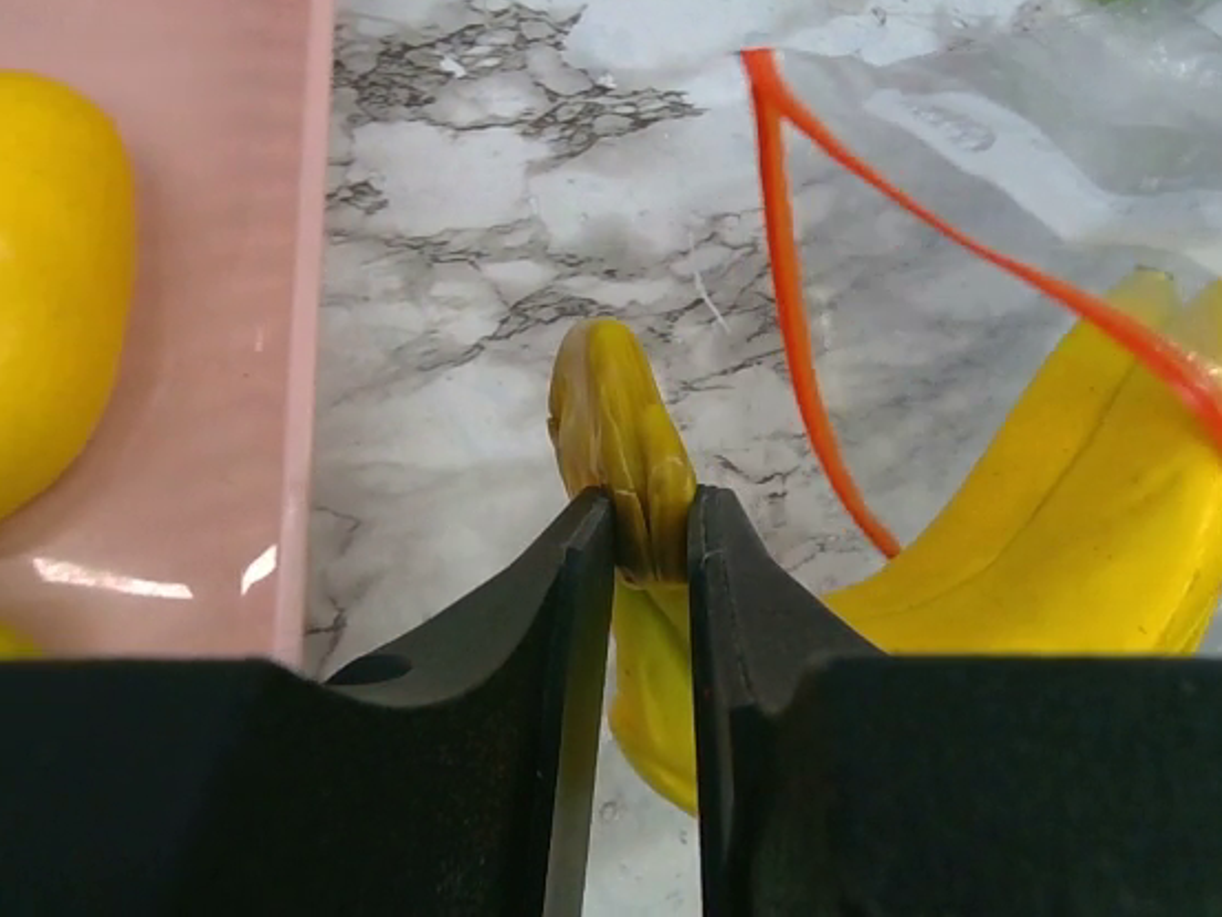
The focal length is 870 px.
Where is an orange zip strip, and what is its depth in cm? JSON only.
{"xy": [1189, 381], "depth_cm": 19.2}
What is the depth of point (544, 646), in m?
0.083
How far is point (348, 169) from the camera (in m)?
0.279
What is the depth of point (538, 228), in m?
0.297
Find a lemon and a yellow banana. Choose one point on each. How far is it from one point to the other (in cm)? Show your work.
Lemon: at (56, 171), depth ~ 20.6 cm
Yellow banana: at (1092, 535), depth ~ 18.8 cm
Difference across the image ~ 25.5 cm
Depth difference = 20.6 - 18.8 = 1.8 cm
Distance = sqrt(difference across the image**2 + depth difference**2) = sqrt(25.5**2 + 1.8**2) = 25.6 cm
